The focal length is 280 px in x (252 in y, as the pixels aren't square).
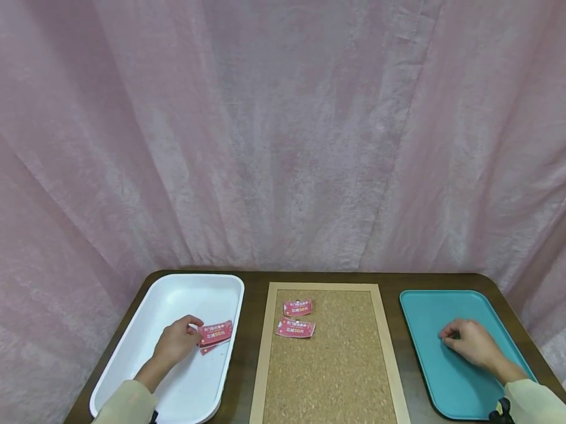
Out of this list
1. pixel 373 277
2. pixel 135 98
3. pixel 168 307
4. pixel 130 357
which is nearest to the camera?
pixel 135 98

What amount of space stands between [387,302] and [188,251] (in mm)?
573

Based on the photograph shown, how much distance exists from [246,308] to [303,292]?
162mm

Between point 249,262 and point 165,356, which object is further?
point 249,262

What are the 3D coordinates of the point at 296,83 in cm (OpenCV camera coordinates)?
(2.3, -23.1, 46.2)

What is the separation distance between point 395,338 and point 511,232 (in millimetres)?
394

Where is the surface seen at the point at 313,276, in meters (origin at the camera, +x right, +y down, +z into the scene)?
(0.090, 0.210, 0.839)

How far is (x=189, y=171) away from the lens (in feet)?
2.013

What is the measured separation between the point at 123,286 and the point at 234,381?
407mm

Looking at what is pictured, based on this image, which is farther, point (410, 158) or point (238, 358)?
point (238, 358)

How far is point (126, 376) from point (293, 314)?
1.291ft

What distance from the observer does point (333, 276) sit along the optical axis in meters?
0.833

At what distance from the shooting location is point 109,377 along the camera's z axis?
0.598 m

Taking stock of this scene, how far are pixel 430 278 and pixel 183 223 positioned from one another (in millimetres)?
713

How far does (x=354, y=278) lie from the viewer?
2.696 ft

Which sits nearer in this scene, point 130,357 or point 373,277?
point 130,357

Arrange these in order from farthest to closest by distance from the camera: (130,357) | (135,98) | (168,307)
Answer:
(168,307)
(130,357)
(135,98)

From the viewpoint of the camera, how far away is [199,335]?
65.6 cm

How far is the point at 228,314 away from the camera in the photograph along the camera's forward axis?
0.731m

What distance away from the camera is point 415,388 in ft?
1.902

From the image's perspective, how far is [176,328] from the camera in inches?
23.88

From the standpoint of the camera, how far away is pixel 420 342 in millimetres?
653

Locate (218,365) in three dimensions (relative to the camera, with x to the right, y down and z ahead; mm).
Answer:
(-145, 383, 646)
